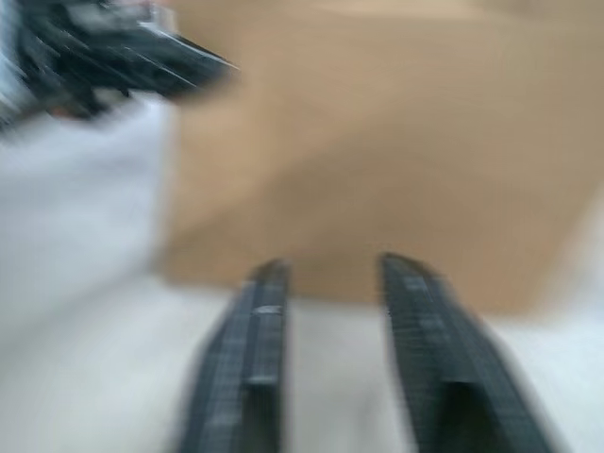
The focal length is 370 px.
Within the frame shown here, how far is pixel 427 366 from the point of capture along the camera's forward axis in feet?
0.210

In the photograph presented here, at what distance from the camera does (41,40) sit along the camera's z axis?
0.546 feet

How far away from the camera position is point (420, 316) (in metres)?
0.070

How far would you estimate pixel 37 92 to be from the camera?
16.9cm

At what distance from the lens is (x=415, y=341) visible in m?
0.068

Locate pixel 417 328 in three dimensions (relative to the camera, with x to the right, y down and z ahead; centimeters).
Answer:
(2.2, 1.9, 6.8)

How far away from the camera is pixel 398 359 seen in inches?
2.88

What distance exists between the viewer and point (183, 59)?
0.149 m

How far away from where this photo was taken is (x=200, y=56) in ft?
0.452

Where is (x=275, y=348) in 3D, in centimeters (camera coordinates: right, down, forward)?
(-0.4, 2.1, 6.3)

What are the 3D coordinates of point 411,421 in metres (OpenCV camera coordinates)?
(0.021, 0.037, 0.069)

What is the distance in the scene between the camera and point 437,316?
0.225 ft
